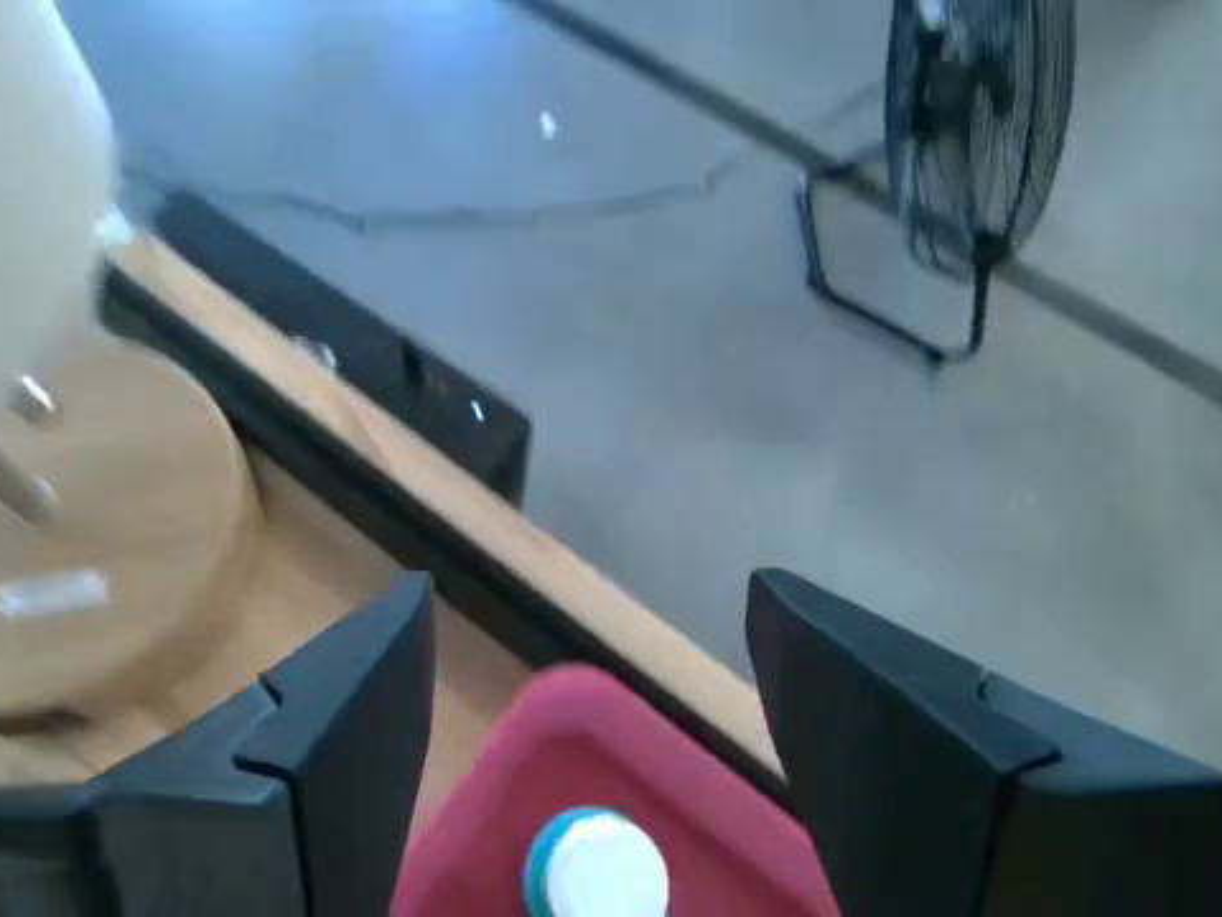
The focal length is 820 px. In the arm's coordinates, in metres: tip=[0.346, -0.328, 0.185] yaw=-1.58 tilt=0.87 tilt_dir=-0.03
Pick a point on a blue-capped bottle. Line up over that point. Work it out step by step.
Blue-capped bottle: at (594, 864)
Where the gripper would land: (549, 790)
Error right in the picture ≈ 0.007 m
Error up in the picture ≈ -0.027 m
Picture right, in the arm's axes = (cos(yaw), sin(yaw)) = (cos(-1.58), sin(-1.58)) = (-0.009, -1.000)
Picture up, in the arm's axes = (-sin(yaw), cos(yaw)) = (1.000, -0.009)
Move = error right · picture right + error up · picture up = 0.007 · (-0.009, -1.000) + (-0.027) · (1.000, -0.009) = (-0.027, -0.007) m
New position = tip + move = (0.346, -0.328) + (-0.027, -0.007) = (0.319, -0.335) m
Distance to move = √((-0.027)² + (-0.007)²) = 0.028 m
Lined up already (within 0.02 m)? 0.028 ≥ 0.02, so no
